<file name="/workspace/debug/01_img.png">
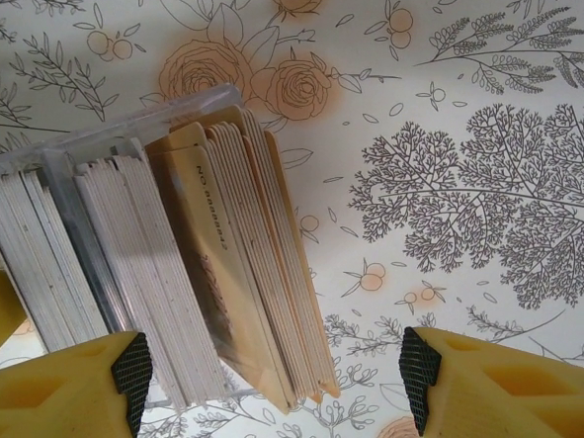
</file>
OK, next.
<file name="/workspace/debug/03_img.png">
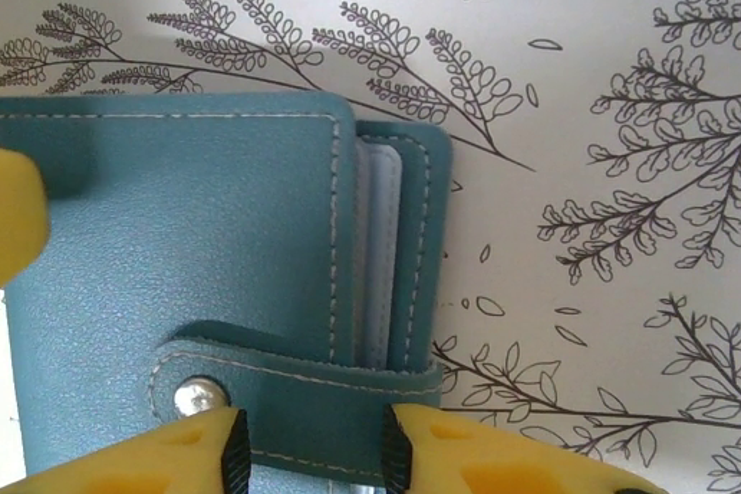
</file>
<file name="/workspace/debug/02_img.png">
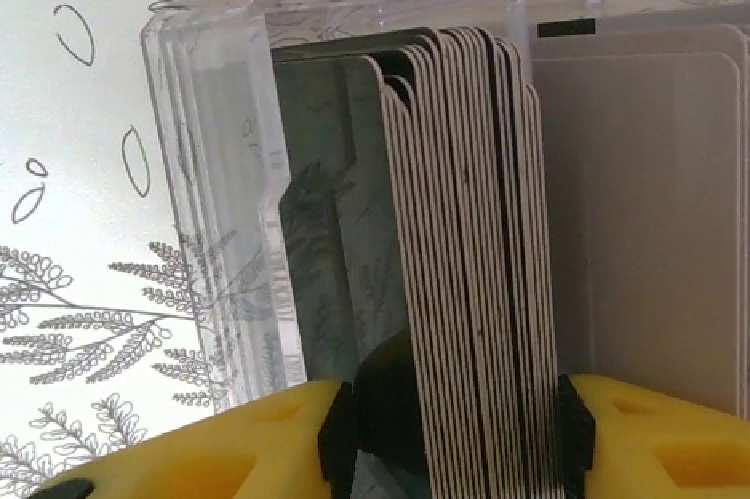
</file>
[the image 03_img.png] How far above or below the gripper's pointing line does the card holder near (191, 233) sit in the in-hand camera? up by 2.9 cm
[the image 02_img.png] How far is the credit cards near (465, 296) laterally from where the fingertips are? right by 0.1 cm
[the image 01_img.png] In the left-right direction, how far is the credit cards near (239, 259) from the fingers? left by 0.9 cm
